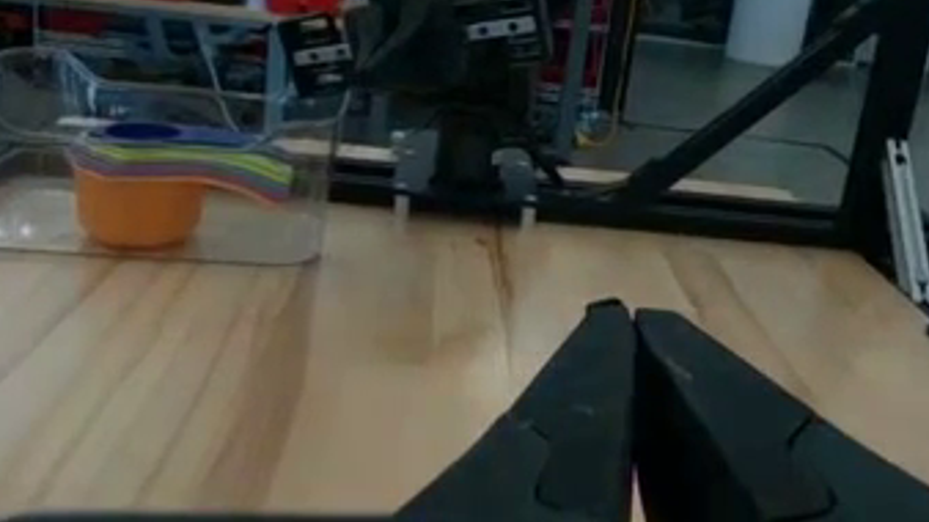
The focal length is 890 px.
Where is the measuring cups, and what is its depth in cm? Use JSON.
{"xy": [171, 185], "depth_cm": 59.7}
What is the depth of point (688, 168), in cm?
79.6
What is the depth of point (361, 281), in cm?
61.2
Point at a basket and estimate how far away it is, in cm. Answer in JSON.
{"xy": [130, 152], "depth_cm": 58.3}
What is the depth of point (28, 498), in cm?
36.2
